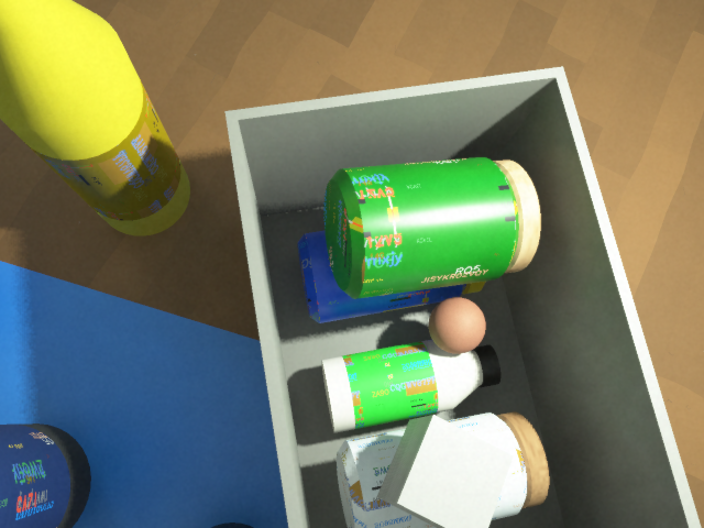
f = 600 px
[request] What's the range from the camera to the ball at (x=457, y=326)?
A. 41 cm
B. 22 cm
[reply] A. 41 cm
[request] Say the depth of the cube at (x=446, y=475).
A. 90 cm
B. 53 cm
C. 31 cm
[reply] C. 31 cm
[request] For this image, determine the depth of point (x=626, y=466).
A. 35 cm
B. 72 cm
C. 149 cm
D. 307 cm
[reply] A. 35 cm
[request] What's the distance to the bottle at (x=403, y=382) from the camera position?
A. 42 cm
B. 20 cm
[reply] A. 42 cm
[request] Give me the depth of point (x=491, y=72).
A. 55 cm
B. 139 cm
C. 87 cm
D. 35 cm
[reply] A. 55 cm
